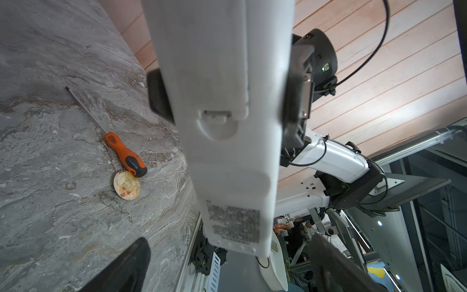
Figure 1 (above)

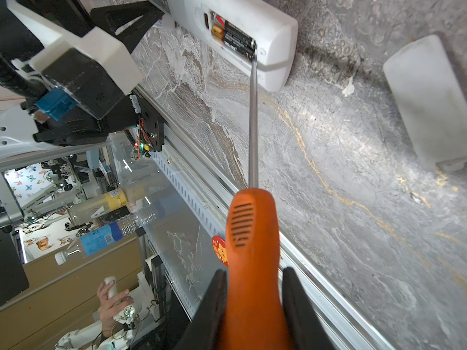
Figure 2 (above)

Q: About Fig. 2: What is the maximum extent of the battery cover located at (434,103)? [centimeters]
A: around 6.2 centimetres
